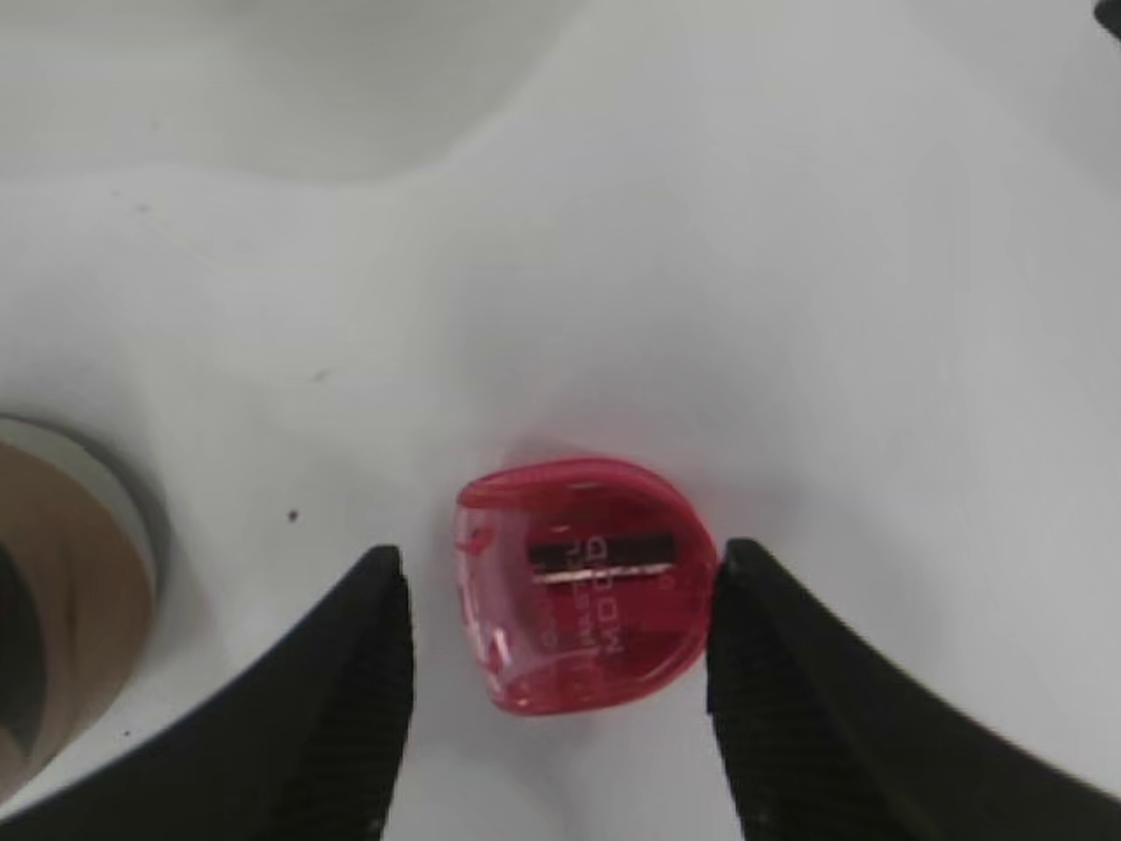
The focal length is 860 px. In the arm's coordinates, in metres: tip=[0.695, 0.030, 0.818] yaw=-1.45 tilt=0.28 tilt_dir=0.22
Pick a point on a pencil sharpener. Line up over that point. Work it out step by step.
Pencil sharpener: at (587, 580)
Where the gripper would land: (556, 553)
Error right in the picture ≈ 0.004 m
Error up in the picture ≈ -0.005 m
Picture right, in the arm's axes = (cos(yaw), sin(yaw)) = (cos(-1.45), sin(-1.45)) = (0.121, -0.993)
Picture up, in the arm's axes = (-sin(yaw), cos(yaw)) = (0.993, 0.121)
Move = error right × picture right + error up × picture up = 0.004 × (0.121, -0.993) + (-0.005) × (0.993, 0.121) = (-0.004, -0.005) m
New position = tip + move = (0.695, 0.030) + (-0.004, -0.005) = (0.691, 0.025) m
Distance to move = √((-0.004)² + (-0.005)²) = 0.006 m
Already lined up (within 0.02 m)? 0.006 < 0.02, so yes
